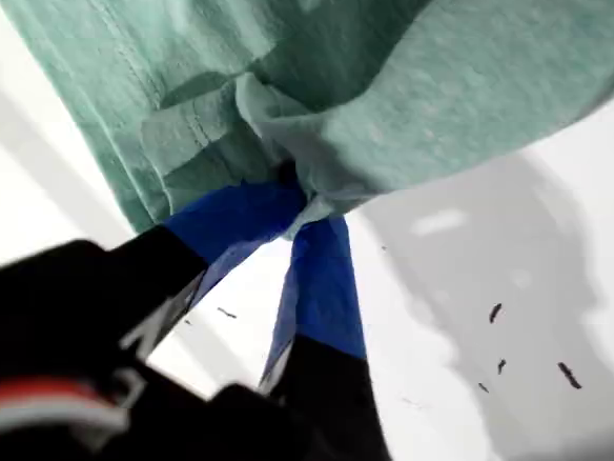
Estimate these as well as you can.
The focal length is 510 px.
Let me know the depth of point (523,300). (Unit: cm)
about 19.3 centimetres
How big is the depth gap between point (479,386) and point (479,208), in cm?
about 5.9 centimetres
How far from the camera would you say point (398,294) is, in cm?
about 21.5 centimetres
